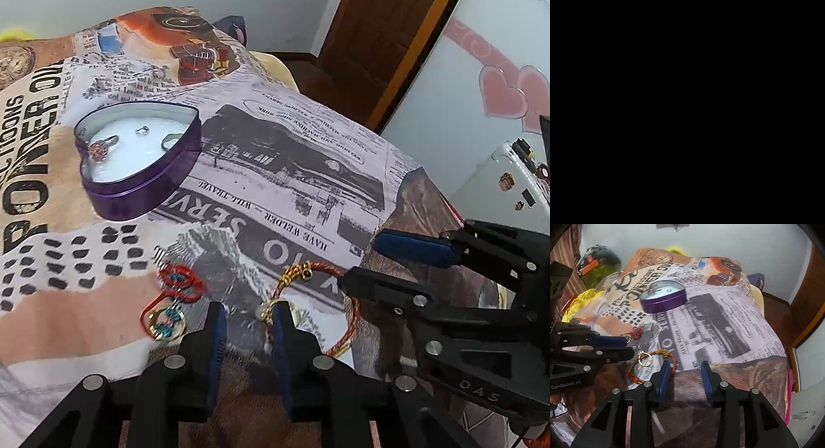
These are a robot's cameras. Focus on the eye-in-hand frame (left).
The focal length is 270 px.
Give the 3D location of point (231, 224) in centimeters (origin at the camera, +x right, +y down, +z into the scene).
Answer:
(-2.7, 0.0, 16.7)

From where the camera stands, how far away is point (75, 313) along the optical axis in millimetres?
109

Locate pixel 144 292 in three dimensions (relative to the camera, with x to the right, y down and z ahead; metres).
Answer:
(-0.070, 0.036, 0.131)

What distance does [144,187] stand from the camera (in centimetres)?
15.1

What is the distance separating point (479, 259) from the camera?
0.128 m

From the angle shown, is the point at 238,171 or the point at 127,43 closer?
the point at 238,171

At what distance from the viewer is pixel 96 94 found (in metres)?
0.207

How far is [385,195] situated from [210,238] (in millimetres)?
152

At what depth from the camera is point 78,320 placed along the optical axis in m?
0.107

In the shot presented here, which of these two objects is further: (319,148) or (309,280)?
(319,148)

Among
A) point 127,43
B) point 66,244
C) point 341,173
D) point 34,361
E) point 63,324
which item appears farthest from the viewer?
point 127,43

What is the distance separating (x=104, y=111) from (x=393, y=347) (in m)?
0.269

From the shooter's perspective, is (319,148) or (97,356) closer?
(97,356)

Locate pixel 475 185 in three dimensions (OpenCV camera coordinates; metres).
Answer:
(0.746, -0.154, 0.804)

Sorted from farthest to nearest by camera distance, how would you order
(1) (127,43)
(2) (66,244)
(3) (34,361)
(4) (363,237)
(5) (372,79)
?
(5) (372,79) → (1) (127,43) → (4) (363,237) → (2) (66,244) → (3) (34,361)

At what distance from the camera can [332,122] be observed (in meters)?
0.282

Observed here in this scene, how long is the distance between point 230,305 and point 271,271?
0.032 meters

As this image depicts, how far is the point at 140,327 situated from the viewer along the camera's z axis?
11.9 centimetres

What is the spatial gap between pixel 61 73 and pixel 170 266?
29.4 cm

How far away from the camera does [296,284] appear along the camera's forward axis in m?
0.154

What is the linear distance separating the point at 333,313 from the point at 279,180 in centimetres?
10.4

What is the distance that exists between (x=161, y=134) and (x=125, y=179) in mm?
61

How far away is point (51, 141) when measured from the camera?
16.0 centimetres
